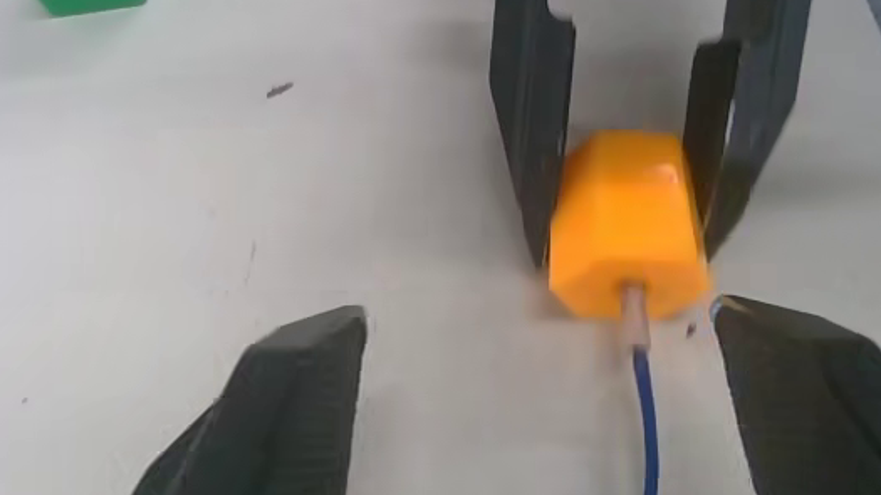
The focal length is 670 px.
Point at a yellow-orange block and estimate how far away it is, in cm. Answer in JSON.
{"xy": [625, 220], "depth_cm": 12.1}
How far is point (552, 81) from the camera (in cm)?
12.4
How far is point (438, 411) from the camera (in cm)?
13.2
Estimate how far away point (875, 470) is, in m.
0.060
